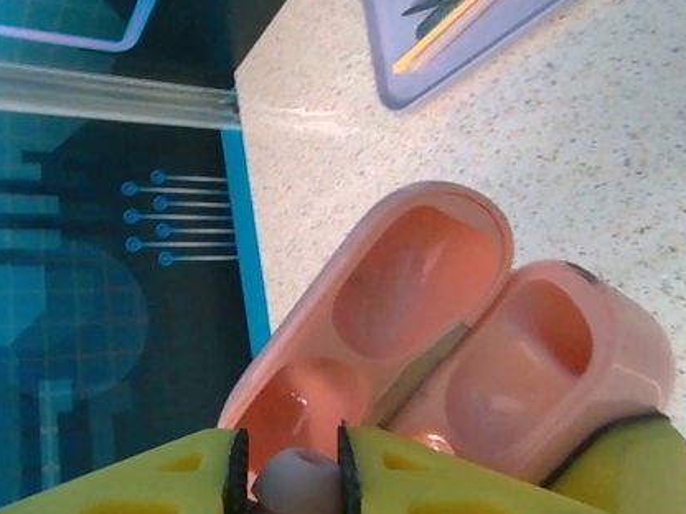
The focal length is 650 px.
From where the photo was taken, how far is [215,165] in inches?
34.00

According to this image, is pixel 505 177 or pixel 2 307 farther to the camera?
pixel 2 307

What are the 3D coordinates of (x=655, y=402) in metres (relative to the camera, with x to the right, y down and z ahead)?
(0.041, 0.019, 0.091)

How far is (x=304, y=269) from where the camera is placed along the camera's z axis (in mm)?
673

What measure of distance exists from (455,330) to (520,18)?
386mm

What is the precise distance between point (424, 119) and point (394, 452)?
45.5cm

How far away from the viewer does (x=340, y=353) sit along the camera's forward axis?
97 millimetres

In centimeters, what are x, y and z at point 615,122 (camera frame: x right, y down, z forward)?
(15.4, -7.7, 37.8)

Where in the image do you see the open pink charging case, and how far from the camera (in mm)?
(528,366), 94 mm

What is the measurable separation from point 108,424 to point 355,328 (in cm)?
66.5

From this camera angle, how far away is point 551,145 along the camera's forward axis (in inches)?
16.31

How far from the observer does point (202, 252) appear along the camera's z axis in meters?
0.81

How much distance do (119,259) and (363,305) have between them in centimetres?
70.9

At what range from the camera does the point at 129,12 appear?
0.68 meters

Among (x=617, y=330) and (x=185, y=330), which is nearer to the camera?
(x=617, y=330)

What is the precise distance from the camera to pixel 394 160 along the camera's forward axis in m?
0.55

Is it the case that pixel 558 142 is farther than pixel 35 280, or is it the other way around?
pixel 35 280

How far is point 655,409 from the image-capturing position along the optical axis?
91mm
